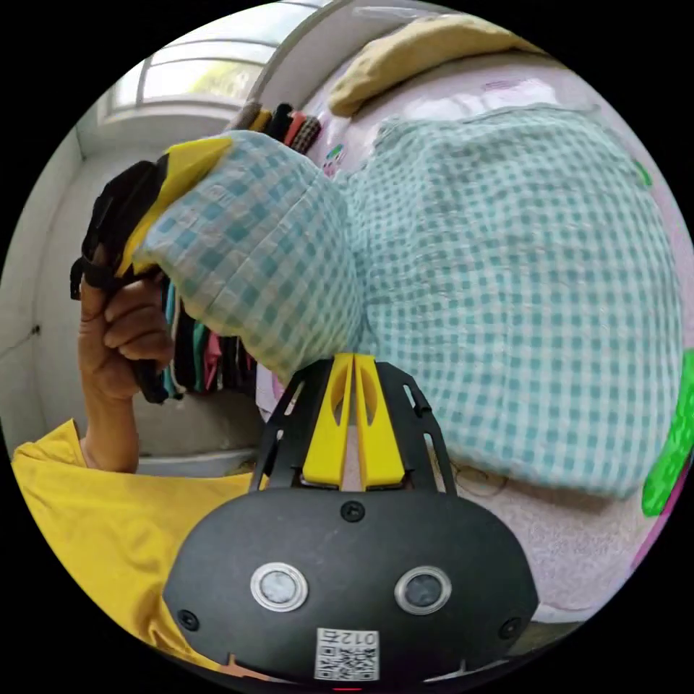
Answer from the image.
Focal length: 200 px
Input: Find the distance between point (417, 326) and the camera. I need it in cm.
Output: 19.0 cm
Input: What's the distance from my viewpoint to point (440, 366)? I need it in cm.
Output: 16.8 cm
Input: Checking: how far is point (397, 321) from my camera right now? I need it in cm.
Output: 20.8 cm
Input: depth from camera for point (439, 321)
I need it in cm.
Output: 17.3 cm
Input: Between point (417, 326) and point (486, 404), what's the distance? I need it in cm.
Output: 9.6 cm
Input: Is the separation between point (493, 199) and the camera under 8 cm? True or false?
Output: false
